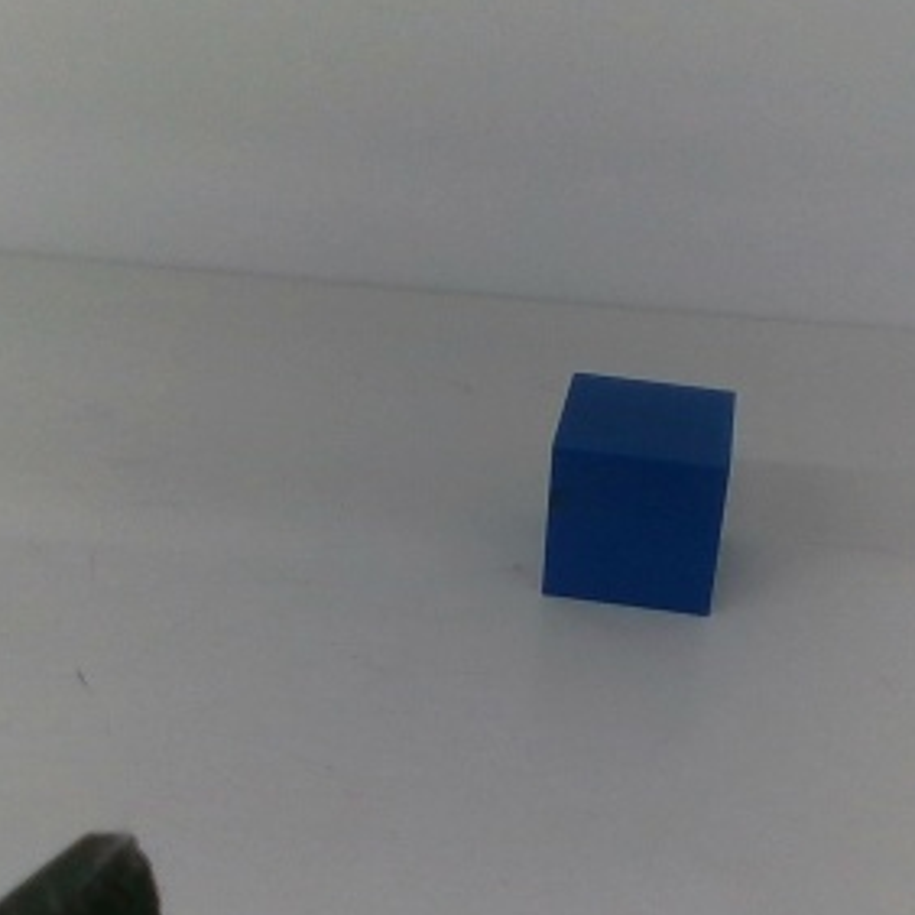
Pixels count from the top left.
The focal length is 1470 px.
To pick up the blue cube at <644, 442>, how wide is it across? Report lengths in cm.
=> 4.9cm
